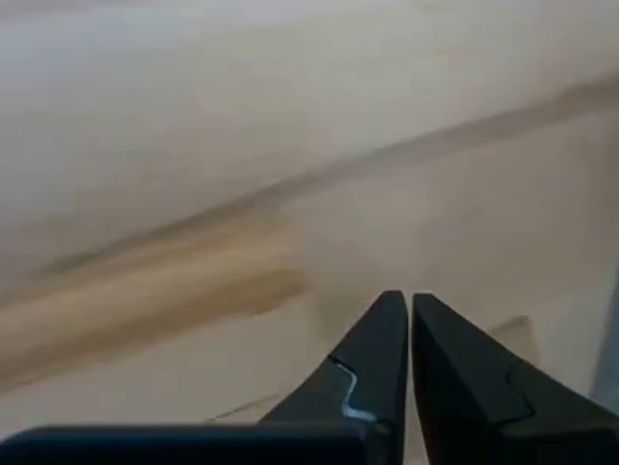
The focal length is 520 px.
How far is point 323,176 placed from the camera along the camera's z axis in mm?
113

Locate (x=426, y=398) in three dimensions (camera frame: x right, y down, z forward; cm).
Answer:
(2.0, 2.8, 8.7)

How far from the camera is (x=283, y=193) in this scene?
0.111 m

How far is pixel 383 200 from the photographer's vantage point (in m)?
0.116

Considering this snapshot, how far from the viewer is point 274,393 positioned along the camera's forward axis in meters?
0.113

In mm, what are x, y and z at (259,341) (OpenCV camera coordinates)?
(-10, 23, 111)

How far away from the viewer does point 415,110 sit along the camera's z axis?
11.7 cm

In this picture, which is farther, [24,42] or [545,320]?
[545,320]

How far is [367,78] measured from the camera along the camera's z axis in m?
0.115

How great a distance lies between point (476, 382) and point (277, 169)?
0.203 ft

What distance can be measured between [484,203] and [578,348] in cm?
4.7

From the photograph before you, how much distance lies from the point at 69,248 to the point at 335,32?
69 mm

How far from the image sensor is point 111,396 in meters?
0.105

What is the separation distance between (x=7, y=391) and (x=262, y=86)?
0.076 m

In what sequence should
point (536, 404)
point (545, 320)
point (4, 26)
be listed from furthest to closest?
1. point (545, 320)
2. point (4, 26)
3. point (536, 404)

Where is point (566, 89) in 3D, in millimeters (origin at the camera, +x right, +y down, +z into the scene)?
(66, -37, 127)

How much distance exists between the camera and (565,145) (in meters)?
0.127

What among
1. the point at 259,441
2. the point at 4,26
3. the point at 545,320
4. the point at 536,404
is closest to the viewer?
the point at 259,441

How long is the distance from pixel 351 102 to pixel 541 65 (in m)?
0.052

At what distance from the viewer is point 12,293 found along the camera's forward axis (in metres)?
0.101

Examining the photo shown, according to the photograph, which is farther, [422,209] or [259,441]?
[422,209]

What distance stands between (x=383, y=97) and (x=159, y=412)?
0.267 feet
